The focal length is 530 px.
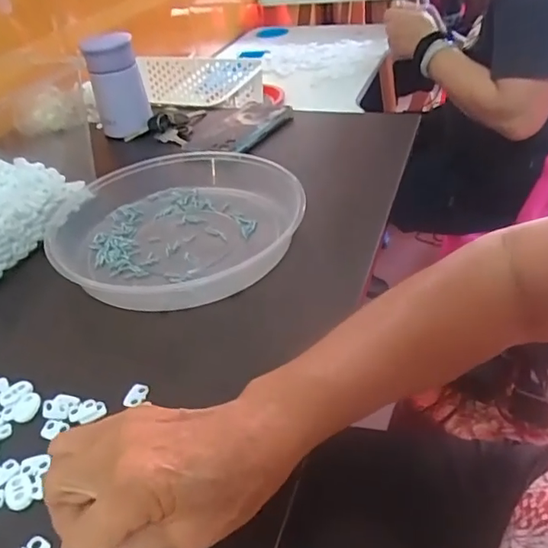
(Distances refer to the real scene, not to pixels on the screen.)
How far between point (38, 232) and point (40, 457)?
27.4 centimetres

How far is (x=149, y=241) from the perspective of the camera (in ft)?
1.708

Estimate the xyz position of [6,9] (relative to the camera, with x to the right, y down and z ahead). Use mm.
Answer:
(-430, -425, 851)

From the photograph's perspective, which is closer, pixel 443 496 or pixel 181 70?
pixel 443 496

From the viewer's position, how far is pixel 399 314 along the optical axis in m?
0.307

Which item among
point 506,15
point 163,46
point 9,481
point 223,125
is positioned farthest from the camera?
point 163,46

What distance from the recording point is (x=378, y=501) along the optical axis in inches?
20.58

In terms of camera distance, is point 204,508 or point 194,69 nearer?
point 204,508

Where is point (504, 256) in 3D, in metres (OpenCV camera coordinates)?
(0.135, -0.010, 0.310)

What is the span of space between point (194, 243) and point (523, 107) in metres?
0.614

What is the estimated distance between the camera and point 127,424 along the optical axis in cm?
25.7

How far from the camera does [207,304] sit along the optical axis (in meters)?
0.439

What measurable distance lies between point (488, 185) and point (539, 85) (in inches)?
8.50

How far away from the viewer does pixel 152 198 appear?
588mm

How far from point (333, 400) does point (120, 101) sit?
23.73 inches

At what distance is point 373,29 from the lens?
1.471m

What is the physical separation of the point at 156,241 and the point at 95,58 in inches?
13.52

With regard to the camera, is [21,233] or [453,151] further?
[453,151]

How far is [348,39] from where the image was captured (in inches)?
57.24

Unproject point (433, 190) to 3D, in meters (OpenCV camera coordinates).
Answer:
(0.300, -0.158, 0.997)

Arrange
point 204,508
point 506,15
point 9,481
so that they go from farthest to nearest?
point 506,15 → point 9,481 → point 204,508

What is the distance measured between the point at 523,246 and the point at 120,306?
0.309 meters

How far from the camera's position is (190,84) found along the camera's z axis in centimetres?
106.2
